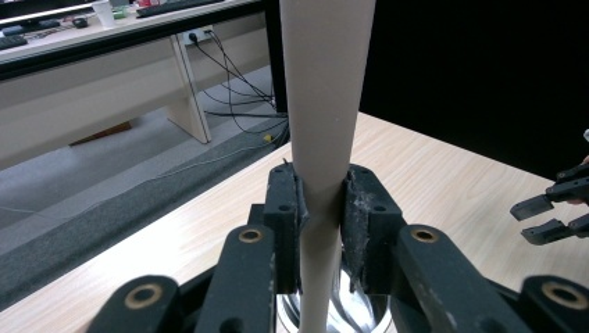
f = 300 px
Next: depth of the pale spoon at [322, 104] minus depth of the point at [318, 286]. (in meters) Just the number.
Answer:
-0.07
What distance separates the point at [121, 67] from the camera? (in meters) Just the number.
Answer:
1.42
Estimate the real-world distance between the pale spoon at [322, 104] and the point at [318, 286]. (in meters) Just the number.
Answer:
0.10
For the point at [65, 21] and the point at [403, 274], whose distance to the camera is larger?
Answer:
point at [65, 21]
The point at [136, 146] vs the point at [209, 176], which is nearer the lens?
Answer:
point at [209, 176]
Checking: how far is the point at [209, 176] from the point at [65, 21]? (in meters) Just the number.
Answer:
1.04
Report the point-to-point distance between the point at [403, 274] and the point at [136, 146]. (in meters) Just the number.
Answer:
2.18
